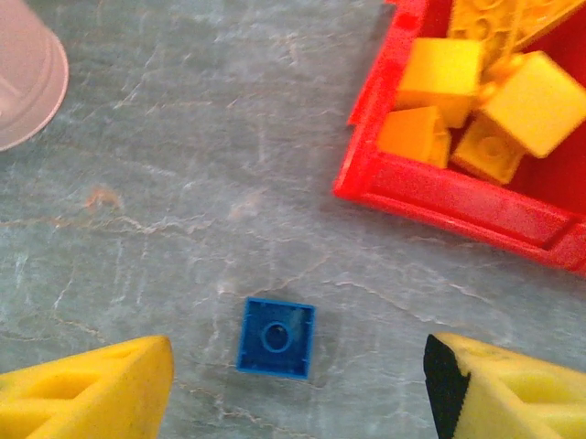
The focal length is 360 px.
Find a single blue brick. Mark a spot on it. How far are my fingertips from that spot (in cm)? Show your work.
Where the fingertips would meet: pixel (293, 353), depth: about 9.4 cm
Single blue brick: pixel (276, 337), depth: about 16.3 cm
Forward = object depth - fingertip depth = 16.3 - 9.4 = 6.9 cm
Right of the fingertips: about -0.7 cm
Down from the fingertips: about 1.9 cm
Straight-line distance = sqrt(forward^2 + right^2 + down^2) = sqrt(6.9^2 + (-0.7)^2 + 1.9^2) = 7.2 cm
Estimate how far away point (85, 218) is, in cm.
18.7
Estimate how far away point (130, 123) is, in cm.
20.0
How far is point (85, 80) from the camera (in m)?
0.203
